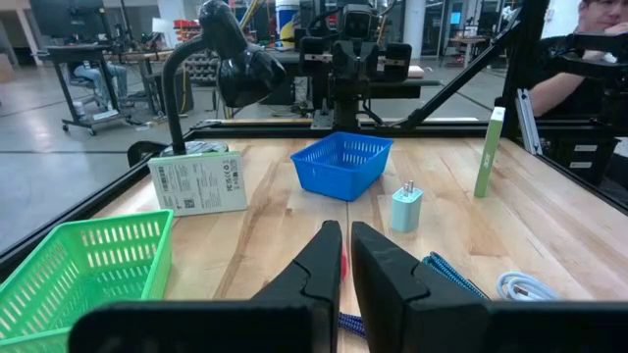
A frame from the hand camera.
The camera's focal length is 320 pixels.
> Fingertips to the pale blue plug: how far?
29.3 cm.
